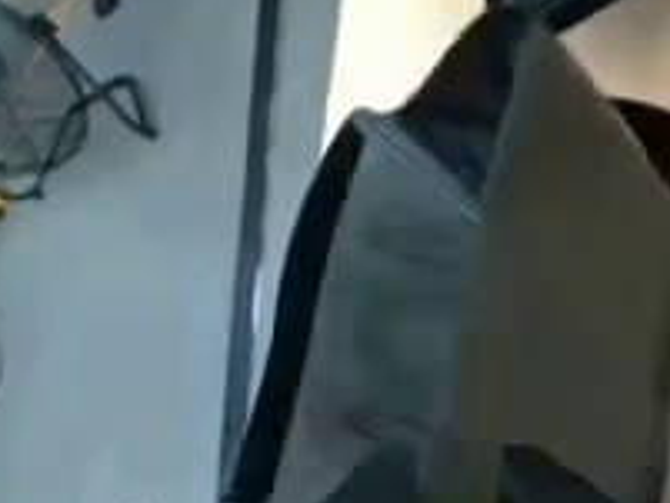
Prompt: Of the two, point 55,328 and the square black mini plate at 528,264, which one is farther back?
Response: point 55,328

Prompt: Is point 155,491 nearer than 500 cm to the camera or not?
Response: yes

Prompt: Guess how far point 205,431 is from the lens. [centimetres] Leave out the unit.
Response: 195

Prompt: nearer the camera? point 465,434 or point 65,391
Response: point 465,434

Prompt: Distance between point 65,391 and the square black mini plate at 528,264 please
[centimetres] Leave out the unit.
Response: 239

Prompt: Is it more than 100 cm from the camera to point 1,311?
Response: yes

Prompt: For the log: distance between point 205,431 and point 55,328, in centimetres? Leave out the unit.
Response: 72

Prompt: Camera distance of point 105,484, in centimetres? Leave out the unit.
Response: 216

